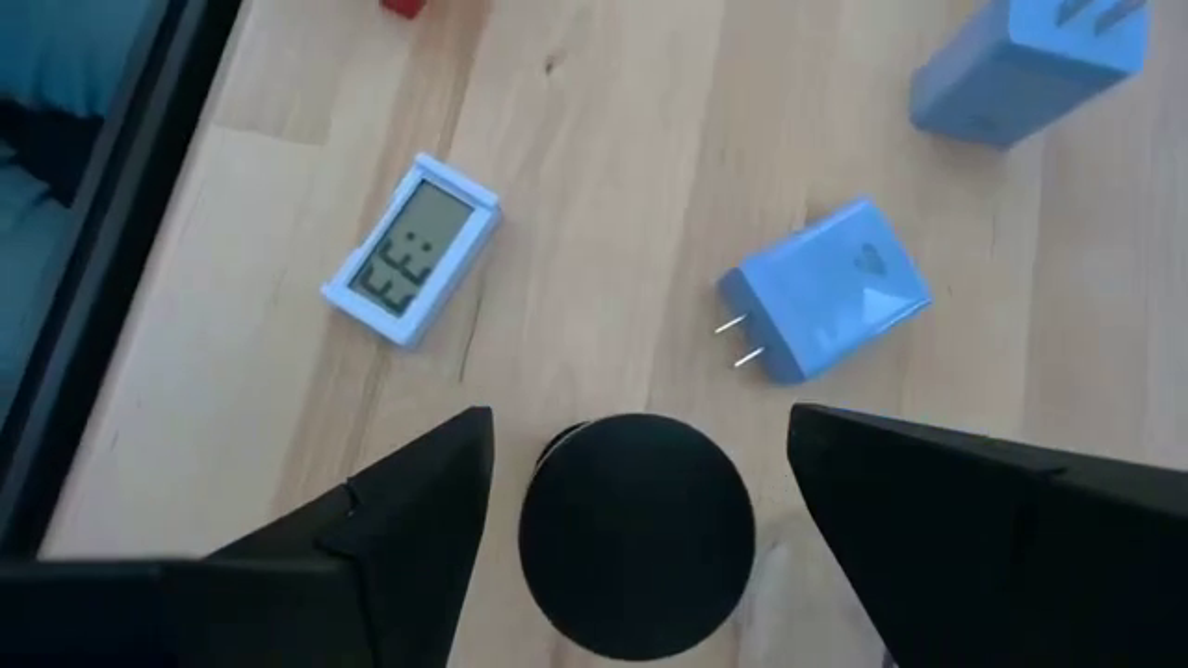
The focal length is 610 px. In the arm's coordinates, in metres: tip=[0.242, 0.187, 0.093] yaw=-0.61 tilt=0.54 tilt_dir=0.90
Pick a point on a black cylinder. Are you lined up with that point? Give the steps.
Black cylinder: at (633, 539)
Where the gripper would land: (647, 433)
Offset right in the image ~ -0.003 m
Offset up in the image ~ -0.019 m
Image right, in the arm's axes = (cos(yaw), sin(yaw)) = (cos(-0.61), sin(-0.61)) = (0.820, -0.573)
Image up, in the arm's axes = (-sin(yaw), cos(yaw)) = (0.573, 0.820)
Move = offset right * image right + offset up * image up = -0.003 * (0.820, -0.573) + (-0.019) * (0.573, 0.820) = (-0.013, -0.014) m
New position = tip + move = (0.242, 0.187) + (-0.013, -0.014) = (0.229, 0.173) m
Length of the move = sqrt((-0.013)**2 + (-0.014)**2) = 0.019 m
Lined up (within 0.02 m)? 0.019 < 0.02, so yes
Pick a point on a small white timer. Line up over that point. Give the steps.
Small white timer: at (413, 249)
Where the gripper would land: (647, 433)
Offset right in the image ~ -0.070 m
Offset up in the image ~ 0.064 m
Image right, in the arm's axes = (cos(yaw), sin(yaw)) = (cos(-0.61), sin(-0.61)) = (0.820, -0.573)
Image up, in the arm's axes = (-sin(yaw), cos(yaw)) = (0.573, 0.820)
Move = offset right * image right + offset up * image up = -0.070 * (0.820, -0.573) + 0.064 * (0.573, 0.820) = (-0.021, 0.093) m
New position = tip + move = (0.242, 0.187) + (-0.021, 0.093) = (0.221, 0.280) m
Length of the move = sqrt((-0.021)**2 + 0.093**2) = 0.095 m
Lined up before the move (within 0.02 m)? 0.095 >= 0.02, so no
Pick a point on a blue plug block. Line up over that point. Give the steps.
Blue plug block: at (821, 288)
Where the gripper would land: (647, 433)
Offset right in the image ~ 0.068 m
Offset up in the image ~ 0.049 m
Image right, in the arm's axes = (cos(yaw), sin(yaw)) = (cos(-0.61), sin(-0.61)) = (0.820, -0.573)
Image up, in the arm's axes = (-sin(yaw), cos(yaw)) = (0.573, 0.820)
Move = offset right * image right + offset up * image up = 0.068 * (0.820, -0.573) + 0.049 * (0.573, 0.820) = (0.084, 0.001) m
New position = tip + move = (0.242, 0.187) + (0.084, 0.001) = (0.326, 0.188) m
Length of the move = sqrt(0.084**2 + 0.001**2) = 0.084 m
Lined up before the move (within 0.02 m)? 0.084 >= 0.02, so no
